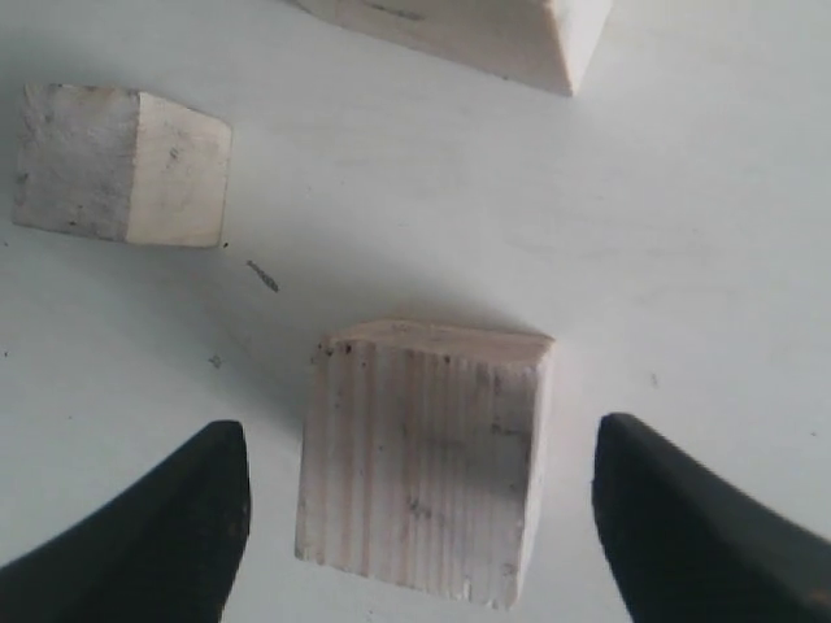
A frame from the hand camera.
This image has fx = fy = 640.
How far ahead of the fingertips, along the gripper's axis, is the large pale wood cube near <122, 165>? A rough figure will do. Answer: 7 centimetres.
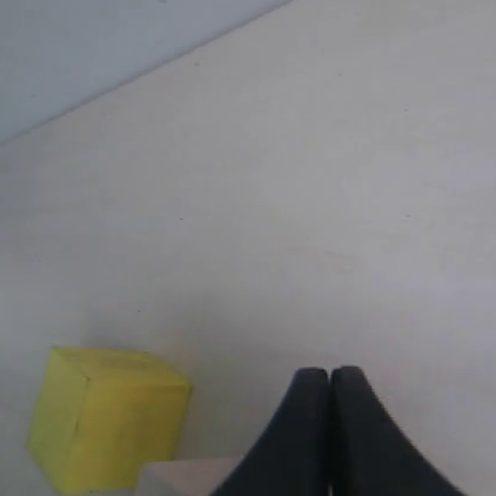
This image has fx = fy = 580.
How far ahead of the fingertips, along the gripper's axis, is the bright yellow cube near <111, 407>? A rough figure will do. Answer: 16 centimetres.
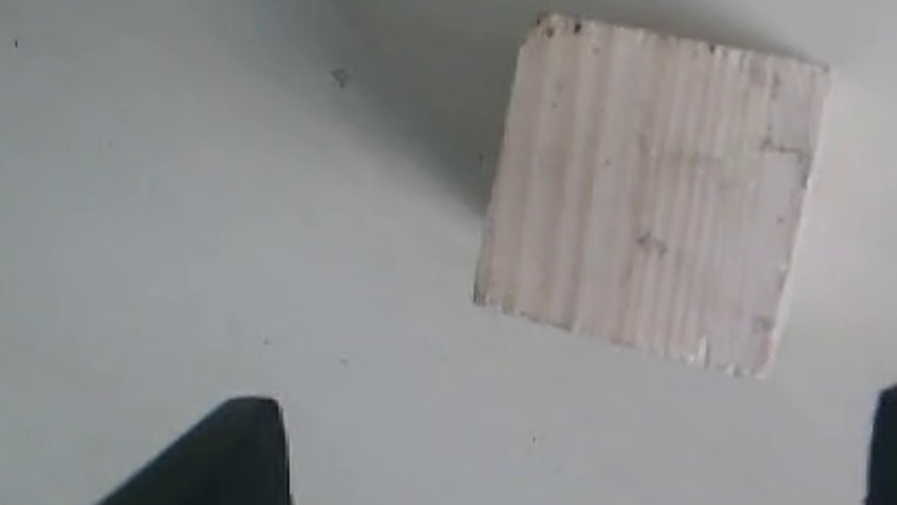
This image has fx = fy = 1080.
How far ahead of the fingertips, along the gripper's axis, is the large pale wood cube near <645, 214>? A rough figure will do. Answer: 6 centimetres.
